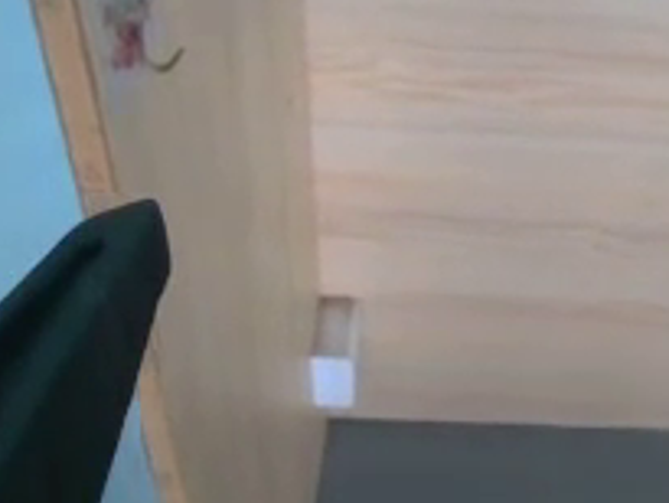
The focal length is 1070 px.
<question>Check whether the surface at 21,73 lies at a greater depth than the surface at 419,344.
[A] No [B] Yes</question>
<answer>B</answer>
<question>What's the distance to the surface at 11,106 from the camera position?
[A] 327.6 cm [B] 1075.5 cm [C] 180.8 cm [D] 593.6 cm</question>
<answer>C</answer>
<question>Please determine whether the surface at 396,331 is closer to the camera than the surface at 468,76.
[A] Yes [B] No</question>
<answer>B</answer>
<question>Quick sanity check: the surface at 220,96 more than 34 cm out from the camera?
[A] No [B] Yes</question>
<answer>B</answer>
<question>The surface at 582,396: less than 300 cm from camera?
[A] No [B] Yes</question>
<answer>B</answer>
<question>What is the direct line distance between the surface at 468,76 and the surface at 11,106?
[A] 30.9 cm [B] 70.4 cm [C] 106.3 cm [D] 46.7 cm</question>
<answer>C</answer>
